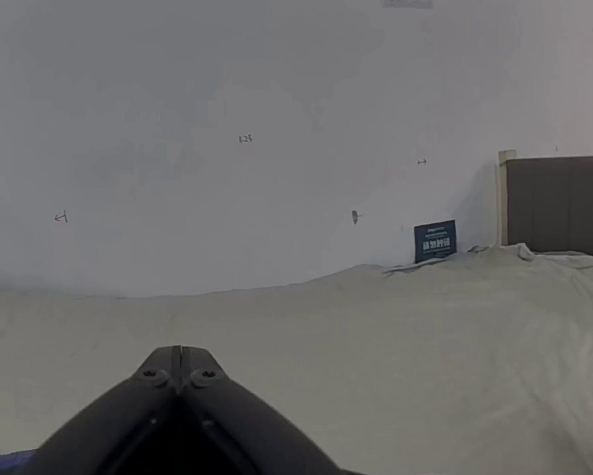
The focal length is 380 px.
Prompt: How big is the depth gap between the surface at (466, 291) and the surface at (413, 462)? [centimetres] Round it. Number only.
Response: 52

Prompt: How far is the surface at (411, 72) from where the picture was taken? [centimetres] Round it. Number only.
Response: 123

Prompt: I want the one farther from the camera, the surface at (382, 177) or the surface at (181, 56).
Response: surface at (382, 177)

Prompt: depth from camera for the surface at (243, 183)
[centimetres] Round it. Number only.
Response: 118

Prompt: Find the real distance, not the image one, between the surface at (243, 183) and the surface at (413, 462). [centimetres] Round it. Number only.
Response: 94

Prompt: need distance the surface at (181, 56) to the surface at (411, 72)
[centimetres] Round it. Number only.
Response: 80

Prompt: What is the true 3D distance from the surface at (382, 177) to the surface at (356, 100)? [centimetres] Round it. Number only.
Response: 27

